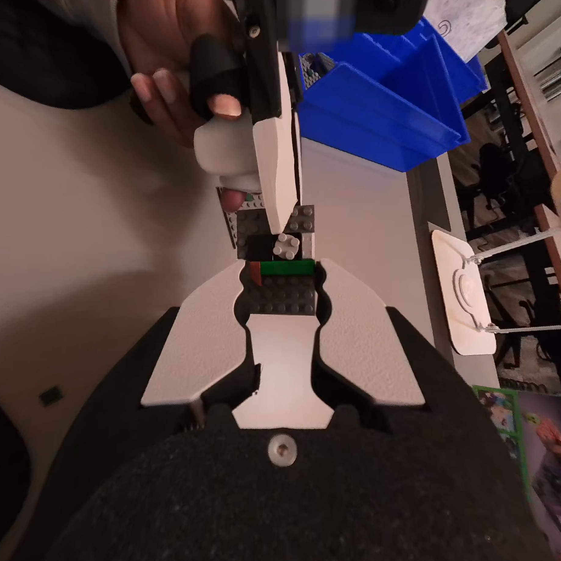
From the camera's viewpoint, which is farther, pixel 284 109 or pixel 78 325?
pixel 78 325

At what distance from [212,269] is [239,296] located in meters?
0.130

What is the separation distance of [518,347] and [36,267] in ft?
8.816

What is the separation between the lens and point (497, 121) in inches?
155.19

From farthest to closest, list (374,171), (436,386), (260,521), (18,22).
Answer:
(374,171), (18,22), (436,386), (260,521)

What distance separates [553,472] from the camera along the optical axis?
28.8 centimetres

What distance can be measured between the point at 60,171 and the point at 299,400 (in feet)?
0.878

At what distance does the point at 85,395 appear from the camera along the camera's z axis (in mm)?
156

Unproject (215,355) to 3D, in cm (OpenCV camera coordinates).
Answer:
(-2.0, 2.3, 7.4)

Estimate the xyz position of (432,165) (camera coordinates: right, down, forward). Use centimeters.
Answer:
(33.2, -25.3, 53.1)

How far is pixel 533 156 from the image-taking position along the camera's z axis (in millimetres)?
1318

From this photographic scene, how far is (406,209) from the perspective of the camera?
0.426m

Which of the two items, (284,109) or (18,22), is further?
(18,22)

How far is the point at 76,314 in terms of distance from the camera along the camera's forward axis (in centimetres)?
16.4

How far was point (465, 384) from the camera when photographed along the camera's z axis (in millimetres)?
66

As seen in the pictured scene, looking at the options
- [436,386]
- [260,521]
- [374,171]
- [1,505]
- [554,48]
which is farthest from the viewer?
[554,48]

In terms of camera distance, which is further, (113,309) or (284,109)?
(113,309)

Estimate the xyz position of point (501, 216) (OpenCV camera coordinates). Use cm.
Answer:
(251.4, -72.9, 276.0)

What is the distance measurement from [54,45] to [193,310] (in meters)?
0.240

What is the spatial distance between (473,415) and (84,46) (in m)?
0.319

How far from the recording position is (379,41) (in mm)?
399

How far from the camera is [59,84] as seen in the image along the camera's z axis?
177mm

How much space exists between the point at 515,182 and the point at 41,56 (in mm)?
1978
